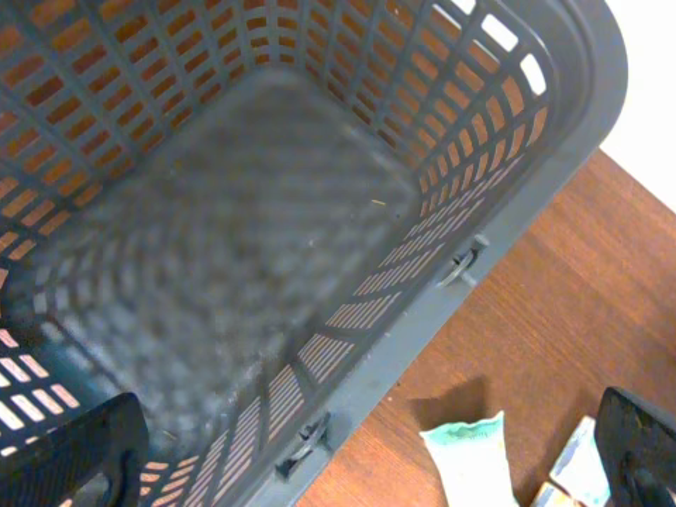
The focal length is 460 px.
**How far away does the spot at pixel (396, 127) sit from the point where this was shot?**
43.9 centimetres

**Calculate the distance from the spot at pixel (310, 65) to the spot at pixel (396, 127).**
11.2 centimetres

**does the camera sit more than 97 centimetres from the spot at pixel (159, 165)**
No

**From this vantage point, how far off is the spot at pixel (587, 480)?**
44.7 centimetres

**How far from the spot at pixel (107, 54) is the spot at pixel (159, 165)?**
14.6 centimetres

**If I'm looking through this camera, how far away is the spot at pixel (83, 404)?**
39.9 centimetres

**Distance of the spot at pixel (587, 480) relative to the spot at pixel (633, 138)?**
38.0 centimetres

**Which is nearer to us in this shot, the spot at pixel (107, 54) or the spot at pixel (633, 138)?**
The spot at pixel (107, 54)

